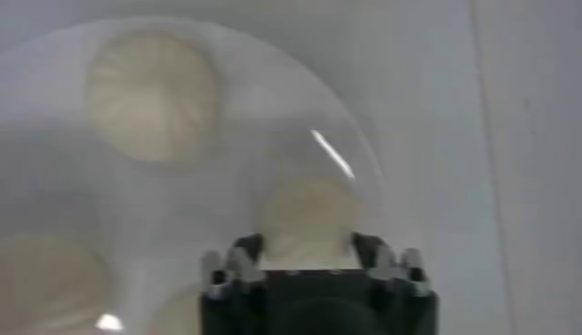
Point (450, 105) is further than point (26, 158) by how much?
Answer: 116 millimetres
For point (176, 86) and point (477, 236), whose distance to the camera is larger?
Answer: point (477, 236)
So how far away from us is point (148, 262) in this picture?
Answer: 193 millimetres
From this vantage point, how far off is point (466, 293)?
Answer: 282 millimetres
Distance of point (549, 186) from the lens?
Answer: 288 millimetres
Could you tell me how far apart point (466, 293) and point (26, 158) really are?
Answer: 365 millimetres
